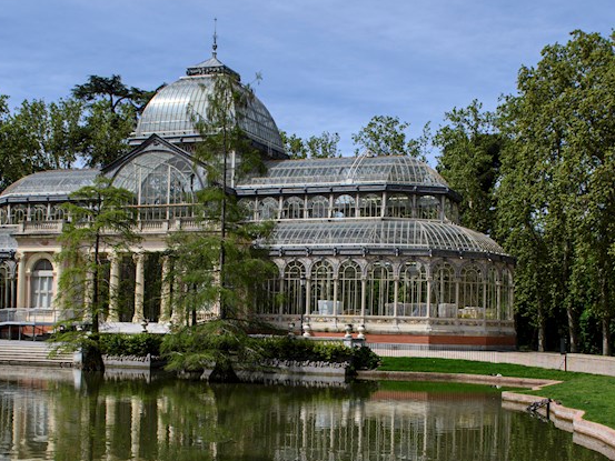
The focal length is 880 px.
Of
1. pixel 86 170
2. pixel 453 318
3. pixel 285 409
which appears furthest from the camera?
pixel 86 170

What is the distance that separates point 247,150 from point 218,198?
222 centimetres

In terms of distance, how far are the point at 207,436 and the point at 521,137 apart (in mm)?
28872

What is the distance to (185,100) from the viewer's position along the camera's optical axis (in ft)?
176

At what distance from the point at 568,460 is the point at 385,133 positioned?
50.0 meters

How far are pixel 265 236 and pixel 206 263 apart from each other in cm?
339

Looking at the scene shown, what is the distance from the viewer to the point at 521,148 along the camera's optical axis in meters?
41.7

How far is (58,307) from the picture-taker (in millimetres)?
46670

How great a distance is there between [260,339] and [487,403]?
11186 millimetres

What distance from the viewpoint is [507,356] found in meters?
38.9

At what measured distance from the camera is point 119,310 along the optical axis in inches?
1738

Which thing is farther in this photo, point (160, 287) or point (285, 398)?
point (160, 287)

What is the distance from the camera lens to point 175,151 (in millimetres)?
47982

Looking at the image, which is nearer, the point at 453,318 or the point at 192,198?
the point at 192,198

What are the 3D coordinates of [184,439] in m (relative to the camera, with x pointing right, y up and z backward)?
(-2.35, -4.00, -16.67)

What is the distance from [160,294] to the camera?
44379 mm

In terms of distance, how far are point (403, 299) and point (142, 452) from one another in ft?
96.6

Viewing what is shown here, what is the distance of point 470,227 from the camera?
53.7m

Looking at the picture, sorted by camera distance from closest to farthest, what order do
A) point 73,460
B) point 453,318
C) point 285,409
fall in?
point 73,460 < point 285,409 < point 453,318

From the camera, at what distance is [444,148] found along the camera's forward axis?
59028mm

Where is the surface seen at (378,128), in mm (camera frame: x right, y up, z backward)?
(5151, 7237, -64056)

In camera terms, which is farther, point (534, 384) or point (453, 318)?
point (453, 318)

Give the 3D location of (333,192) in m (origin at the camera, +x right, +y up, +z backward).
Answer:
(1.43, 2.00, -48.38)
